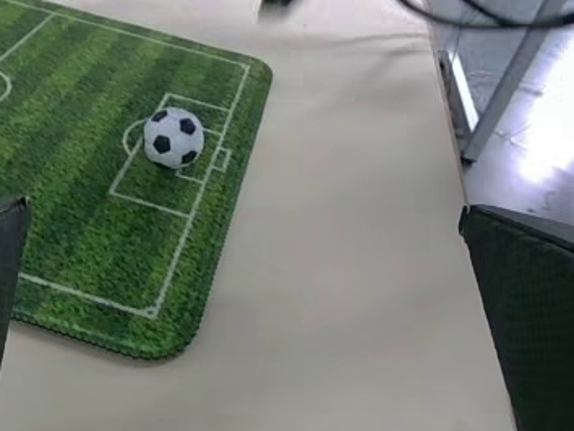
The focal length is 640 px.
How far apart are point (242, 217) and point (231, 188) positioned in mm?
14

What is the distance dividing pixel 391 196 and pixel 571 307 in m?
0.181

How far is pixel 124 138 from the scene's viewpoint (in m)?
0.238

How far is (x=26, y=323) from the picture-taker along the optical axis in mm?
165

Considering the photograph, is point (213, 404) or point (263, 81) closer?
point (213, 404)

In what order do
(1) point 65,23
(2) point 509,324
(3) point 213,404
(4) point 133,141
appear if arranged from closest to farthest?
1. (2) point 509,324
2. (3) point 213,404
3. (4) point 133,141
4. (1) point 65,23

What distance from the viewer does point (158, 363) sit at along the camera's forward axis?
0.168 meters

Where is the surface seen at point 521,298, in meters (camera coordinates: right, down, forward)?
(0.031, 0.011, 0.091)

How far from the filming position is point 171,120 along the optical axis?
22.8 centimetres

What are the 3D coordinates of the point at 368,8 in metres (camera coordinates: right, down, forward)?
(0.053, -0.136, 0.424)

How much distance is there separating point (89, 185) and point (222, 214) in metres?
0.046

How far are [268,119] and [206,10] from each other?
0.367ft

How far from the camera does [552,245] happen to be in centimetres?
8.4

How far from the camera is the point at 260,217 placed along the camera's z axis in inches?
8.93

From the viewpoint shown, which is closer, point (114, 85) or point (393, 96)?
point (114, 85)

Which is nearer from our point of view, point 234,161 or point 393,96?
point 234,161

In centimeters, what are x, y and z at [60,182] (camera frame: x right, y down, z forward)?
(-7.6, -1.1, 20.8)

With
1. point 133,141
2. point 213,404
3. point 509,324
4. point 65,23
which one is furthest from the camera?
point 65,23

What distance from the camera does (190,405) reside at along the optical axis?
6.31 inches

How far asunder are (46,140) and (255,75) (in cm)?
11.8

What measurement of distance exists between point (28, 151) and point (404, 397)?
0.479 ft

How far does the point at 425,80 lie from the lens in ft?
1.167

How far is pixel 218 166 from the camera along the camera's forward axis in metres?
0.240
